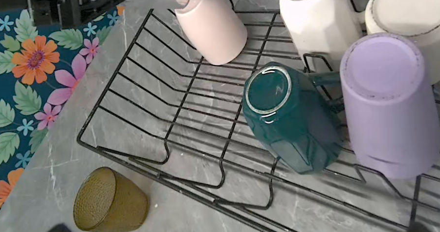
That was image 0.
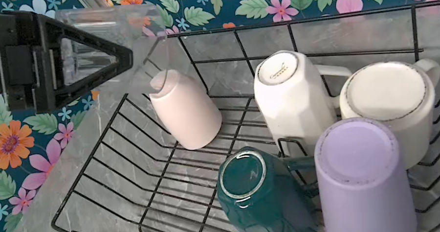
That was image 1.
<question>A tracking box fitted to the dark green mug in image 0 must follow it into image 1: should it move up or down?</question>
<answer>Down</answer>
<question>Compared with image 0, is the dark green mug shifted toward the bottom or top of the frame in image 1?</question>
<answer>Bottom</answer>
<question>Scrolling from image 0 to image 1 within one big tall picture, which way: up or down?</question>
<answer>Up</answer>
